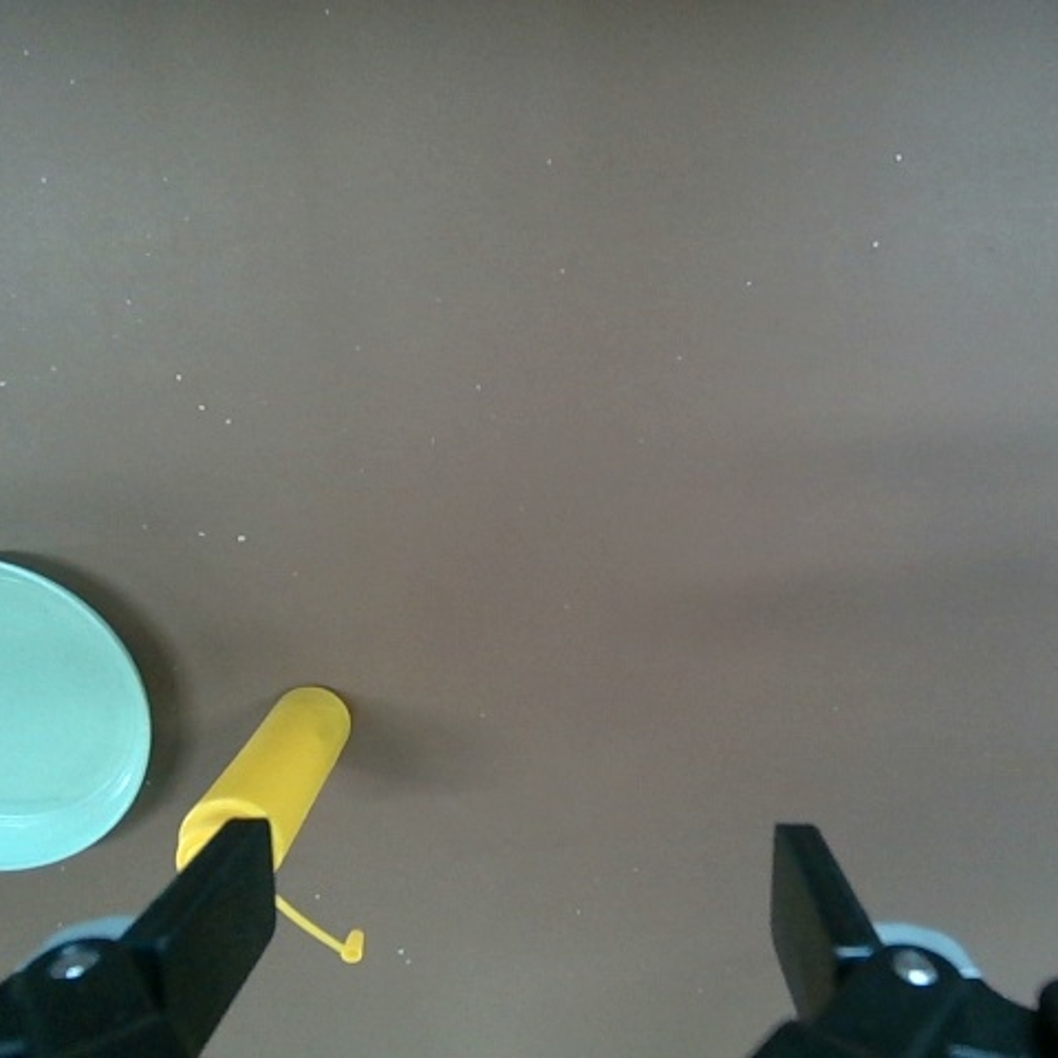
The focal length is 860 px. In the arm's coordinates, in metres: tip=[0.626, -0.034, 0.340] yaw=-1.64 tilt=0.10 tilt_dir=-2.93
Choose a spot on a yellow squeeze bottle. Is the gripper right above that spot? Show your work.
Yellow squeeze bottle: at (276, 776)
Where the gripper would land: (547, 516)
Gap right in the picture ≈ -0.135 m
Gap up in the picture ≈ -0.111 m
Picture right, in the arm's axes = (cos(yaw), sin(yaw)) = (cos(-1.64), sin(-1.64)) = (-0.069, -0.998)
Picture up, in the arm's axes = (-sin(yaw), cos(yaw)) = (0.998, -0.069)
Move = gap right × picture right + gap up × picture up = -0.135 × (-0.069, -0.998) + (-0.111) × (0.998, -0.069) = (-0.101, 0.142) m
Goal = tip + move = (0.626, -0.034) + (-0.101, 0.142) = (0.525, 0.108) m
Distance to move = √((-0.101)² + 0.142²) = 0.174 m
Lined up (within 0.02 m)? 0.174 ≥ 0.02, so no
